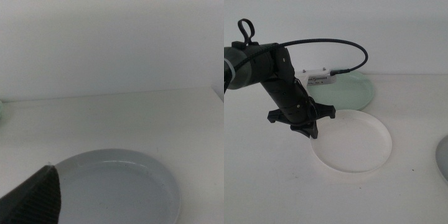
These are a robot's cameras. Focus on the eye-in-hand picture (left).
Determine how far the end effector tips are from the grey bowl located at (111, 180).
~0.271 m
